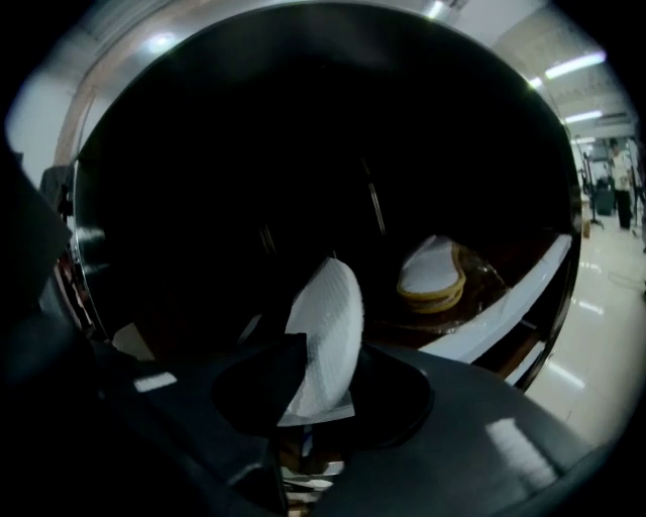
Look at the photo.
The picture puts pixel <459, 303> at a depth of 136 mm.
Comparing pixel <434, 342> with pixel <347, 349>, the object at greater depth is pixel <434, 342>.
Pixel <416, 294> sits 152 mm from the camera.
